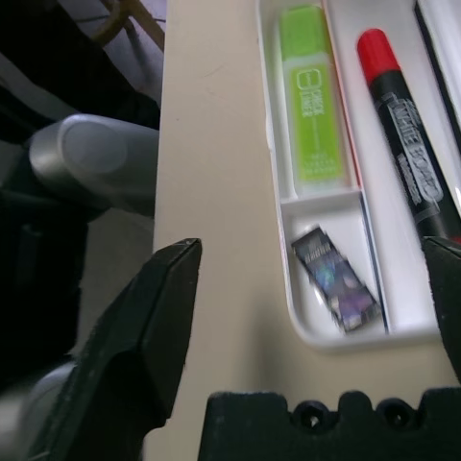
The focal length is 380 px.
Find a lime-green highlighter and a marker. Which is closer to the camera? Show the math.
Lime-green highlighter: pixel (313, 115), depth ≈ 18.2 cm
Marker: pixel (428, 197), depth ≈ 15.4 cm
Depths: 15.4 < 18.2
Answer: marker
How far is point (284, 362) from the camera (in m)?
0.157
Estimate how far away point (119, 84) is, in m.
1.000
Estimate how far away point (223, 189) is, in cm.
19.2
